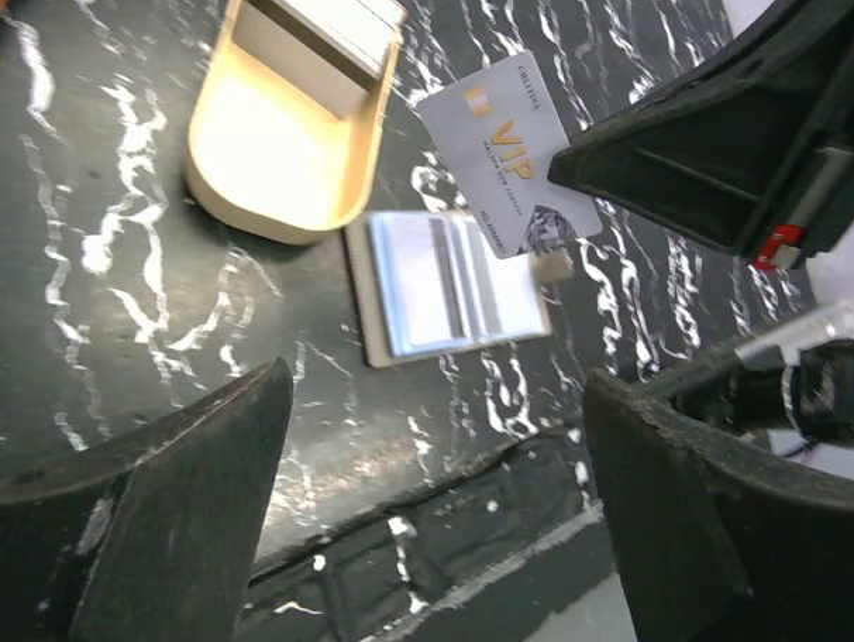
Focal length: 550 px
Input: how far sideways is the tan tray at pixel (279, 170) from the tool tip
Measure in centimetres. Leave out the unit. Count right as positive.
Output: -10.1
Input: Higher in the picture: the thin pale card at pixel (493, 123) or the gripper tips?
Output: the thin pale card at pixel (493, 123)
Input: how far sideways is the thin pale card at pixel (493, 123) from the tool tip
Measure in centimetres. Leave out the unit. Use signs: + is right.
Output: +2.2
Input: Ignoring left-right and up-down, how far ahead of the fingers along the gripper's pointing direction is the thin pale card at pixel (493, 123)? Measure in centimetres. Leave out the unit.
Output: 11.9
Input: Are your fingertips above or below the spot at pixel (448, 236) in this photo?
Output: below
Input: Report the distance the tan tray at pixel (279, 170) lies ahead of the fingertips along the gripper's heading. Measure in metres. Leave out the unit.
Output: 0.207
